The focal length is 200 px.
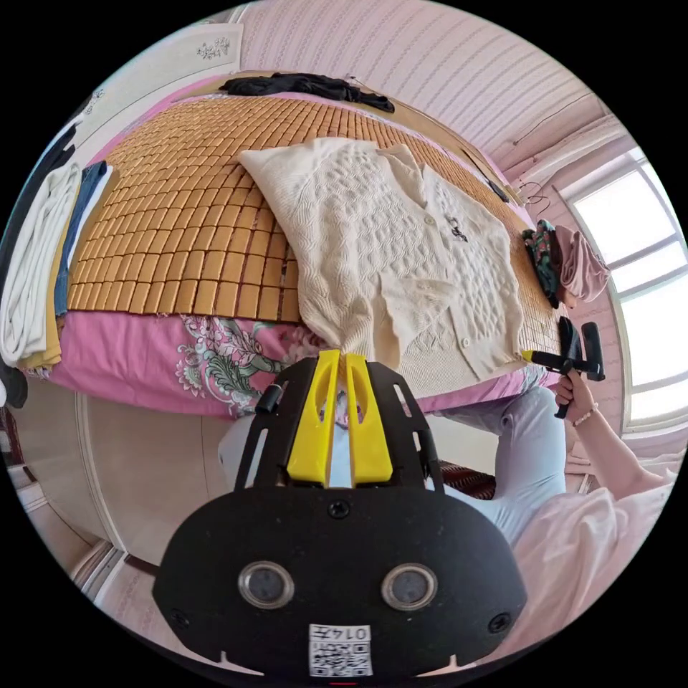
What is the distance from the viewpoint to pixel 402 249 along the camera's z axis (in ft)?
0.96

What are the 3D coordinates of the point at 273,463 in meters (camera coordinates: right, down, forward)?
(-0.026, 0.039, 0.061)

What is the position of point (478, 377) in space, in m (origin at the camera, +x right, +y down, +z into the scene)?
(0.235, 0.047, 0.317)

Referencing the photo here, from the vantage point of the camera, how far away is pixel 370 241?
10.75 inches

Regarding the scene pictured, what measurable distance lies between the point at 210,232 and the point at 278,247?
10.0 centimetres

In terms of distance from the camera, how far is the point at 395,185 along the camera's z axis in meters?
0.33

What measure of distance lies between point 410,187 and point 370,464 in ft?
1.66

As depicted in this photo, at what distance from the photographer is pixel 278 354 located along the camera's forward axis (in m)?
0.22

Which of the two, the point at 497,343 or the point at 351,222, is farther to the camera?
the point at 497,343

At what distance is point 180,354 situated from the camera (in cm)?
18.4

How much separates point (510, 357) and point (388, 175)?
0.47 m

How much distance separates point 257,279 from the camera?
223 mm

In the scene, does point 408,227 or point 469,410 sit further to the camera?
point 469,410

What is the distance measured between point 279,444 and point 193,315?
21.0 cm

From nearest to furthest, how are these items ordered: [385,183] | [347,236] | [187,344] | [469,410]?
[187,344] → [347,236] → [385,183] → [469,410]

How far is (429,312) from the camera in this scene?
28.3cm

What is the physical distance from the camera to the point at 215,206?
0.21m

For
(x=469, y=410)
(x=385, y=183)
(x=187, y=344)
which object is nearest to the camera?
(x=187, y=344)

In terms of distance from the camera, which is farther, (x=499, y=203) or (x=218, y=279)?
(x=499, y=203)

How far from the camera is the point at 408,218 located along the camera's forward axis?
31.5 cm

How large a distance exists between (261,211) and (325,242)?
0.378 feet

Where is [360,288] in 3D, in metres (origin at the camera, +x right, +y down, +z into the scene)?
(0.015, -0.075, 0.238)
